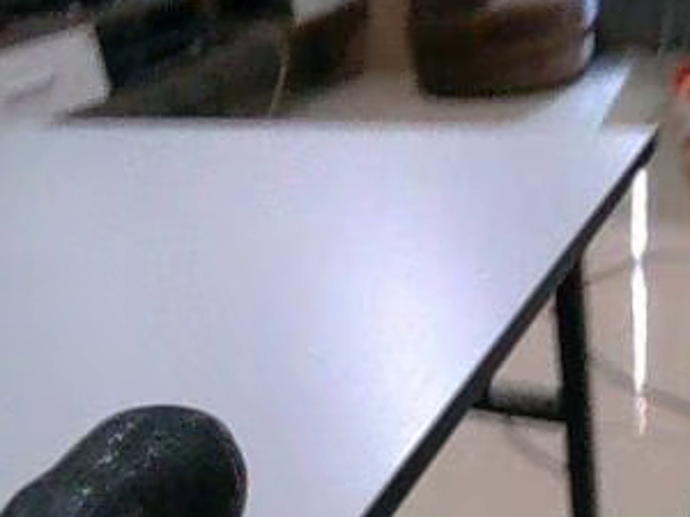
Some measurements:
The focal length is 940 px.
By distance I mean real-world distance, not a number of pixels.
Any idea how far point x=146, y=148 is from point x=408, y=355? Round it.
roughly 21 inches
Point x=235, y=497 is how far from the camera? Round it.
roughly 4 inches
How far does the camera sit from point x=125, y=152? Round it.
roughly 37 inches
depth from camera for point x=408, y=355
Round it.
roughly 19 inches
